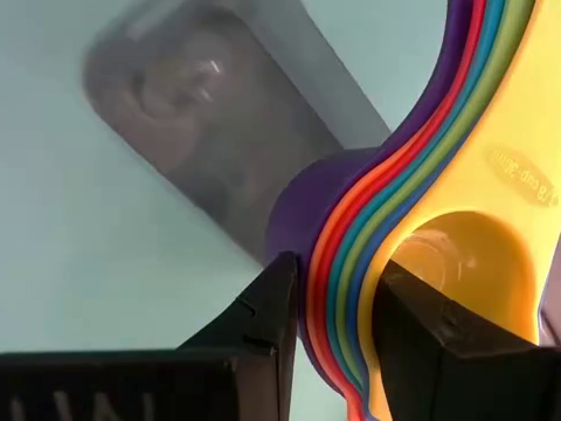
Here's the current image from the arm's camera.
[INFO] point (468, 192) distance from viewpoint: 9.0 centimeters
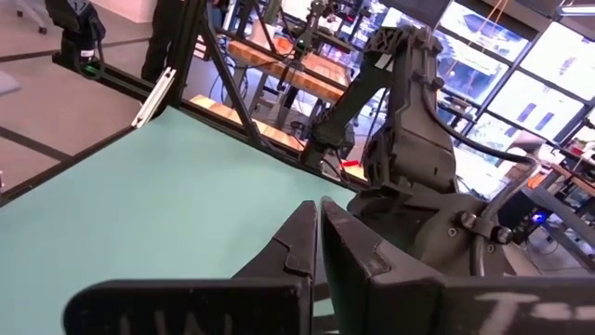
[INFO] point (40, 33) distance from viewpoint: 252.6 centimeters
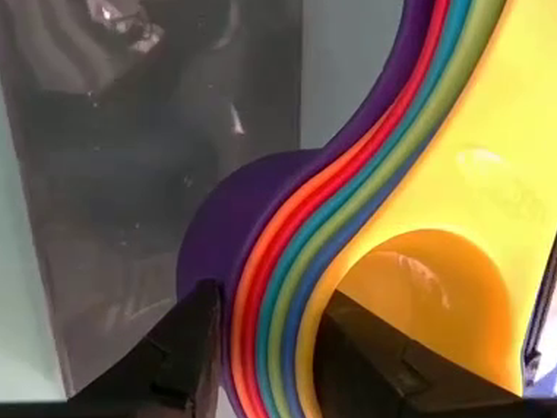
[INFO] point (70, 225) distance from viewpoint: 16.6 centimeters
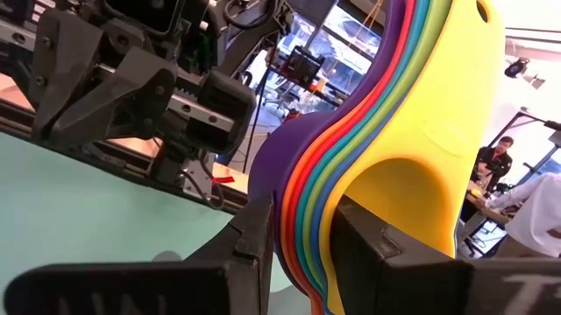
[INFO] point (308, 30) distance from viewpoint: 376.8 centimeters
